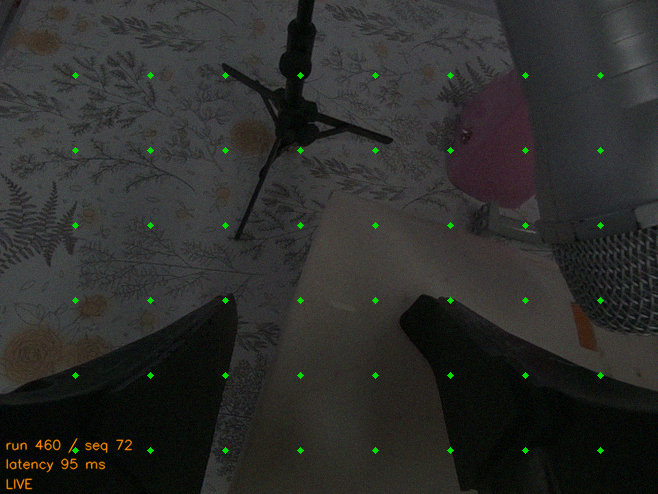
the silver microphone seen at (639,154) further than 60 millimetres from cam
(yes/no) yes
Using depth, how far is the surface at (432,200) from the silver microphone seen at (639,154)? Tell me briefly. Roughly 355 millimetres in a straight line.
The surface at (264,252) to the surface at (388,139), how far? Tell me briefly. Estimated: 176 millimetres.
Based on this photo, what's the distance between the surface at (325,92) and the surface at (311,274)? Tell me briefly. approx 358 millimetres
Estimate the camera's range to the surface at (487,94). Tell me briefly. Maybe 418 millimetres.
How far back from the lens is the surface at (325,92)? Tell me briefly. 469 millimetres.
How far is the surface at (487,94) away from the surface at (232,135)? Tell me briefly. Roughly 250 millimetres in a straight line.
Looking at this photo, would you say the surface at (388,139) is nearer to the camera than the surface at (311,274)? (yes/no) no
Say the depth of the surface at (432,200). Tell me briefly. Around 449 millimetres.
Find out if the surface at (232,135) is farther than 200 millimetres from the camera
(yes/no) yes
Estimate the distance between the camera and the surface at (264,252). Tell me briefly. Approximately 403 millimetres.
